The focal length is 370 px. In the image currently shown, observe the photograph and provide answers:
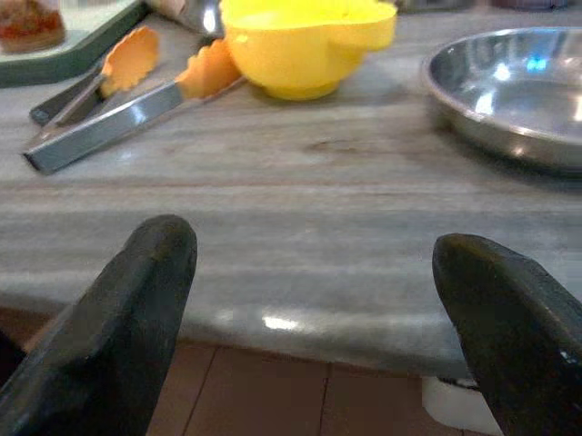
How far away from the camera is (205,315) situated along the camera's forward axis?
0.422ft

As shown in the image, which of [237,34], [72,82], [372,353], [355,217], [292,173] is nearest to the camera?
[372,353]

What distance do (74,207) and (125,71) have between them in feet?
0.49

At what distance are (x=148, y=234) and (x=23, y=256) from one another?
0.11m

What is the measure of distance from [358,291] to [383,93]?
0.15m

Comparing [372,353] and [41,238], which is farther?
[41,238]

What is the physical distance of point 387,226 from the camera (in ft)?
0.50

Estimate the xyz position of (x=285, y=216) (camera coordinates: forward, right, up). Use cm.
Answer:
(16.1, -0.4, 0.0)

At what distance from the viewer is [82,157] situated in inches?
8.26

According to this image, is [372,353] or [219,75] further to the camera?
[219,75]

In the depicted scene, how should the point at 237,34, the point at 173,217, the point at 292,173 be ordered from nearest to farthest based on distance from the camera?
the point at 173,217, the point at 292,173, the point at 237,34

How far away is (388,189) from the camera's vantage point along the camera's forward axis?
0.17 metres

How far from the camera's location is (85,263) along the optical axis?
151mm

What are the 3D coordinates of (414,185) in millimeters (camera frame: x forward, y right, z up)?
(170, 56, 14)

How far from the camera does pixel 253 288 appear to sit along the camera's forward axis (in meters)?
0.14

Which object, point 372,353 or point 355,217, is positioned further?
point 355,217

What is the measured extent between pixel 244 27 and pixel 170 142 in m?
0.09

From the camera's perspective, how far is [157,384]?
0.07m

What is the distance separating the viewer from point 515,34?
227 millimetres

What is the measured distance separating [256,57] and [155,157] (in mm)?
92

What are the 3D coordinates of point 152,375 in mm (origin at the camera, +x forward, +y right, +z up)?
(70, -27, -31)

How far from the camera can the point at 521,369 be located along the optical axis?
2.60 inches

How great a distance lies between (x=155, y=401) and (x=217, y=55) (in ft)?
0.78
